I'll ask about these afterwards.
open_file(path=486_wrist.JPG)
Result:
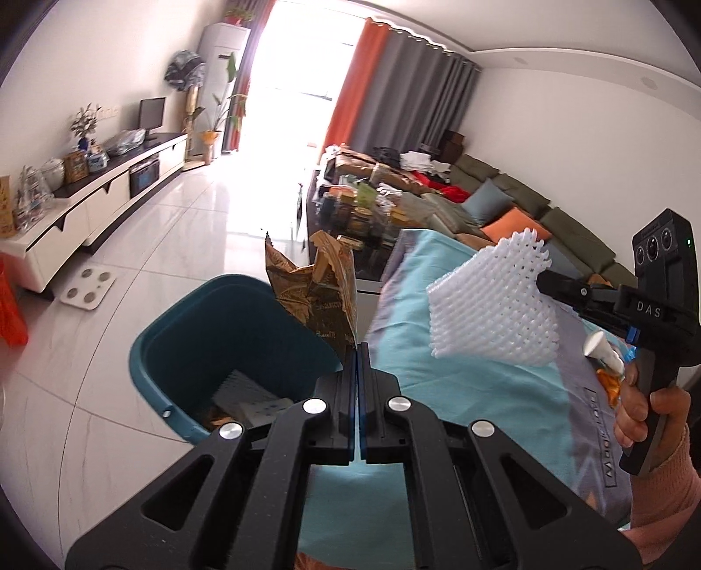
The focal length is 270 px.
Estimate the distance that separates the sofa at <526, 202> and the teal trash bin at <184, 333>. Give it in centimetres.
The distance from the sofa at <526, 202> to the teal trash bin at <184, 333> is 222 cm.
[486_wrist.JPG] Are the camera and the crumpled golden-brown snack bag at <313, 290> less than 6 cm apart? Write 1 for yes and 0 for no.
0
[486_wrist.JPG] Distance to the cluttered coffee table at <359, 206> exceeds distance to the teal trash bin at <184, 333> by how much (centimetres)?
Taking the teal trash bin at <184, 333> as the reference, the cluttered coffee table at <359, 206> is farther away by 81 cm.
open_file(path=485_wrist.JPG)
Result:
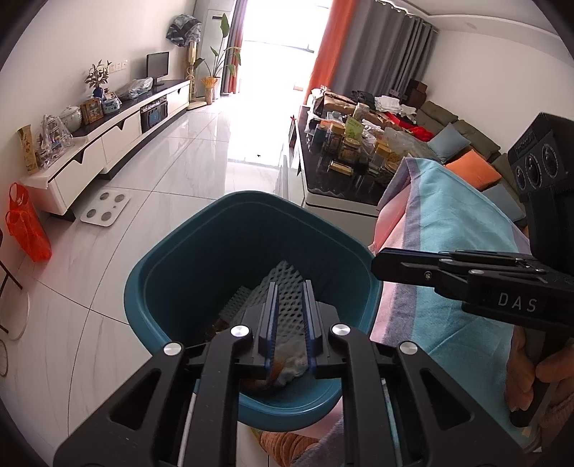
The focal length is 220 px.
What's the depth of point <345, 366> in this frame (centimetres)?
Relative to the camera, point <345, 366> sits at a depth of 6 cm.
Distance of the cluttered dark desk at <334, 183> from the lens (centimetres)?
In this image, the depth of the cluttered dark desk at <334, 183> is roughly 78 cm.
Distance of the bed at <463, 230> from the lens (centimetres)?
Looking through the camera, the bed at <463, 230> is about 19 cm away.
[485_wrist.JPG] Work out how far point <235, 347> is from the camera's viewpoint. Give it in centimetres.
The distance between the lens and point <235, 347> is 7 cm.
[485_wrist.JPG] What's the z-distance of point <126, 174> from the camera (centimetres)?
Point <126, 174> lies at roughly 111 cm from the camera.
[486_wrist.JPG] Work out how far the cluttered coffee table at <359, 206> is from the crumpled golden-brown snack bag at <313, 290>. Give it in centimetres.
The direct distance between the cluttered coffee table at <359, 206> and the crumpled golden-brown snack bag at <313, 290> works out to 97 cm.
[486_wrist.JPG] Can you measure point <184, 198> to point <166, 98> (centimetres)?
The vector from point <184, 198> to point <166, 98> has a length of 111 cm.
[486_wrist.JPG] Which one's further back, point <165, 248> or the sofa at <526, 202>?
Measured from the camera, the farther of point <165, 248> and the sofa at <526, 202> is the sofa at <526, 202>.
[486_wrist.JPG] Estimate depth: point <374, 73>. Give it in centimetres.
Point <374, 73> has a depth from the camera of 244 cm.
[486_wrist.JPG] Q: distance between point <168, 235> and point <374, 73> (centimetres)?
Between point <168, 235> and point <374, 73>, the distance is 275 cm.
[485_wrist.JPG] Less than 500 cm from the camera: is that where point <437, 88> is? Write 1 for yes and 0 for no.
1
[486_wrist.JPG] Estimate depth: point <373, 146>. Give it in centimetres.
The distance between the lens and point <373, 146> is 300 cm.
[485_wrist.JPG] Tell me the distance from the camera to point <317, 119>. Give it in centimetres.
Point <317, 119> has a depth from the camera of 112 cm.
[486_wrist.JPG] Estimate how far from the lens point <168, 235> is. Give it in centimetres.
The distance between the lens and point <168, 235> is 127 cm.
